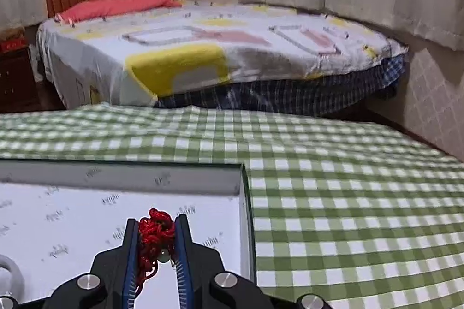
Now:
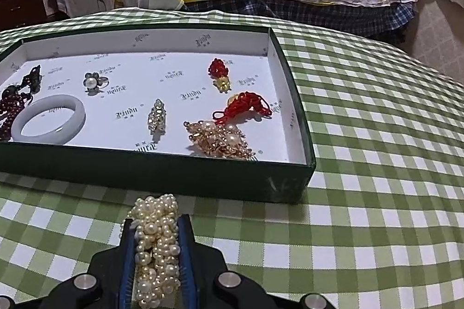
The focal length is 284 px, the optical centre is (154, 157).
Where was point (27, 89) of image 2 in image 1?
out of view
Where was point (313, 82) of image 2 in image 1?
[291, 231]
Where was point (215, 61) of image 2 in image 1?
[169, 223]
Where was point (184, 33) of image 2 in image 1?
[141, 172]
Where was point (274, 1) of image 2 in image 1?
[258, 83]
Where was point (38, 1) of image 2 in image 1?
[26, 68]
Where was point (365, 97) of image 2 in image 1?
[354, 241]
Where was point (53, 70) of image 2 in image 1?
[3, 204]
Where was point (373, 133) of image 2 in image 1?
[355, 303]
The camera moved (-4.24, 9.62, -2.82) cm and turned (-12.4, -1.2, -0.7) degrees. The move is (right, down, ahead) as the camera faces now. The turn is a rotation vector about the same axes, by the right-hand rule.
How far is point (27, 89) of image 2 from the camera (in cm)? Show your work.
In image 1: out of view, so can't triangulate
Depth ≈ 30.1 cm
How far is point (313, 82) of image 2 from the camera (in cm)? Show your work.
In image 1: (291, 231)
Lens distortion: too large to triangulate
Depth ≈ 25.5 cm
